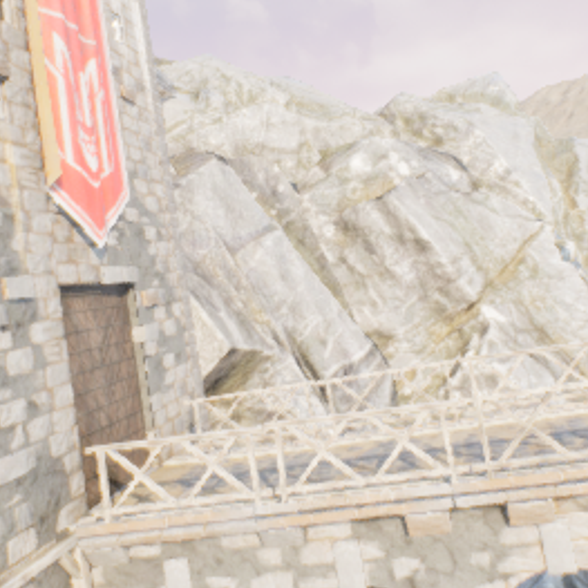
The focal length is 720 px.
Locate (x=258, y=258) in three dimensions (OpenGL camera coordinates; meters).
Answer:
(-1.14, 1.29, -23.69)

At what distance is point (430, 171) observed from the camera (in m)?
29.2

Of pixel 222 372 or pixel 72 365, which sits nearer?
pixel 72 365

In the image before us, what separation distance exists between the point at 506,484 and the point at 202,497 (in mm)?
4639

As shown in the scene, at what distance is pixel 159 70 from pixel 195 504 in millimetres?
21565

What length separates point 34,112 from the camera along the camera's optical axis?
12.8 m

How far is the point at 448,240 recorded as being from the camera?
27405mm

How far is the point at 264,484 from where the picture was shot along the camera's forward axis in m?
12.9

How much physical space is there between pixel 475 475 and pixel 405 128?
2462 centimetres

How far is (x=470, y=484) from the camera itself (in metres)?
10.7

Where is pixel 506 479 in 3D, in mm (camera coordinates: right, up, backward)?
(3063, -2595, -10552)

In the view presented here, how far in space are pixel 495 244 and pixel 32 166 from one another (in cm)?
1999

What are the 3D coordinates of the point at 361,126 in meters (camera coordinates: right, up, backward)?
(3.06, 7.66, -31.51)

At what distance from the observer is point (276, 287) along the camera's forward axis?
77.5 ft

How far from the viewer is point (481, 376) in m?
25.3

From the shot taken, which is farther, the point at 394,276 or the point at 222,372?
the point at 394,276

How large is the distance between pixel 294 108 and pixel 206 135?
5.18 metres

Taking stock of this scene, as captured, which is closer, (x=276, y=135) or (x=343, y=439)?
(x=343, y=439)

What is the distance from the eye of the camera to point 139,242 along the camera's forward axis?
16367mm

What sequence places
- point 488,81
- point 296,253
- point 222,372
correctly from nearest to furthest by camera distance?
point 222,372 → point 296,253 → point 488,81

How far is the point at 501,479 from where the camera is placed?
416 inches

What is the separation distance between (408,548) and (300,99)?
83.0 ft

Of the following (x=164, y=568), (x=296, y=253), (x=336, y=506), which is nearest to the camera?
(x=336, y=506)
